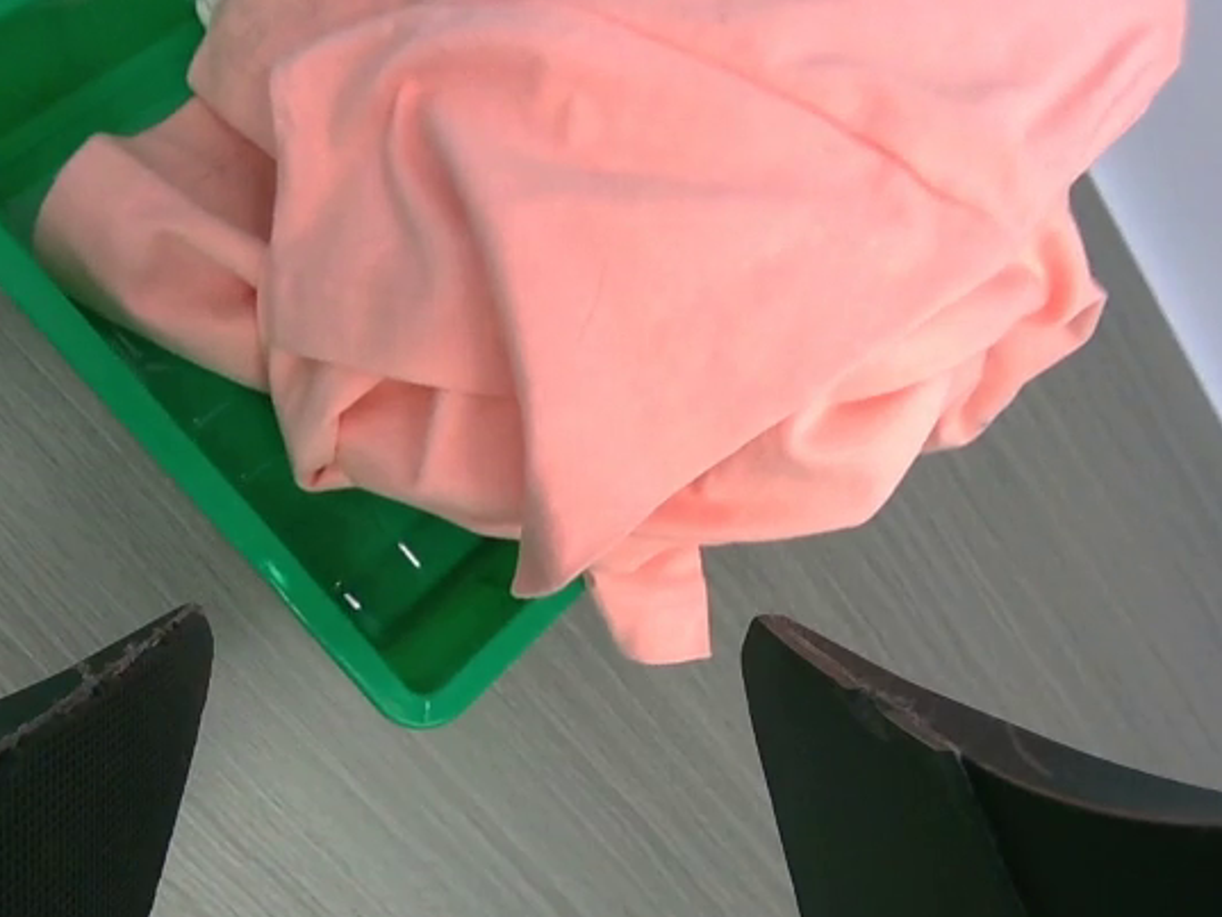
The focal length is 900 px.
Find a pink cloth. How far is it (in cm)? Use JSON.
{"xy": [622, 269], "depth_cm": 22.2}
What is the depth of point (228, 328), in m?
0.285
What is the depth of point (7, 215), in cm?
28.8
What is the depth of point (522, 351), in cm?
22.1
